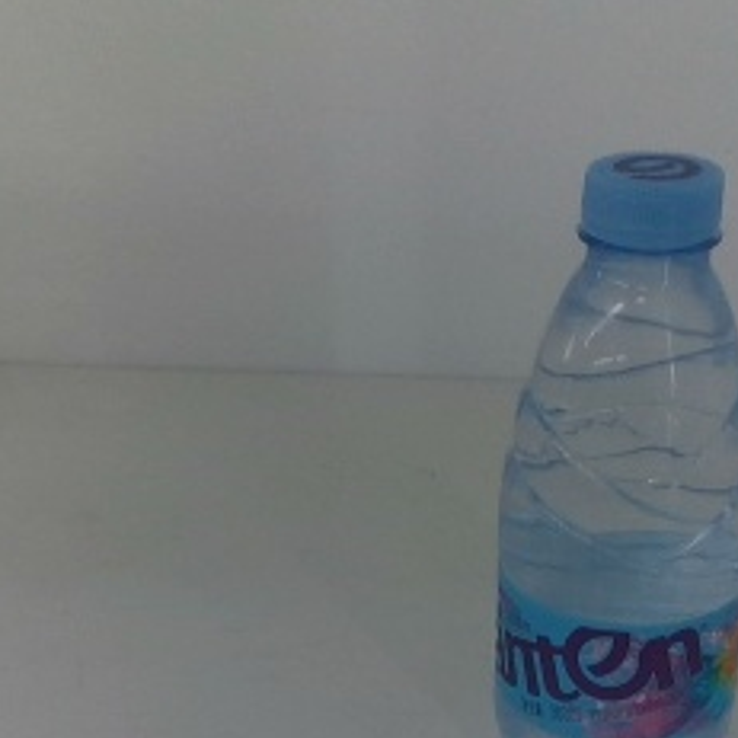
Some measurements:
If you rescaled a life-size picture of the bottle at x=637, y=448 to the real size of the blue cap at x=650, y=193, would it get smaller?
yes
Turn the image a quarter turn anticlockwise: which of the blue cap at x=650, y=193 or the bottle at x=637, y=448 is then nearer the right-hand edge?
the bottle
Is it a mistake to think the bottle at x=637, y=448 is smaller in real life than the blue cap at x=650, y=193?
yes
